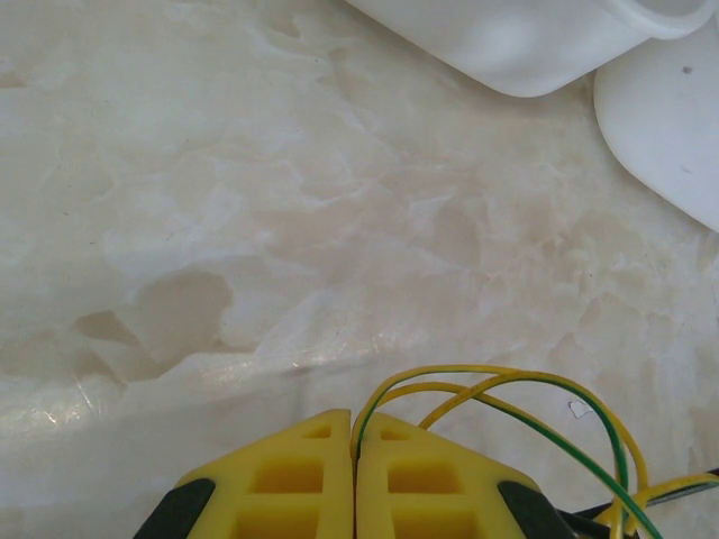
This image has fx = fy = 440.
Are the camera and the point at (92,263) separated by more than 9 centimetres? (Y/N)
Y
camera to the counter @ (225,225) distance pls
around 13.3 centimetres
